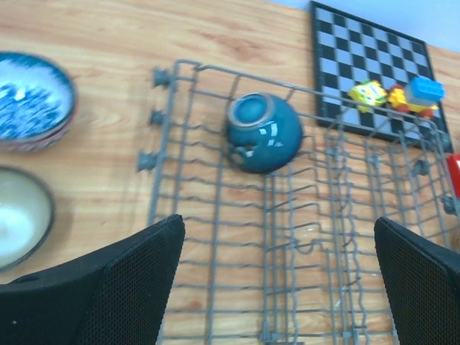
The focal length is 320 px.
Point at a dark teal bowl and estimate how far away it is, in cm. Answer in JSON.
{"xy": [263, 126], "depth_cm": 41.7}
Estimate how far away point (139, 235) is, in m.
0.115
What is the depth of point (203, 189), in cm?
46.0
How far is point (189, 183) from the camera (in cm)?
45.6
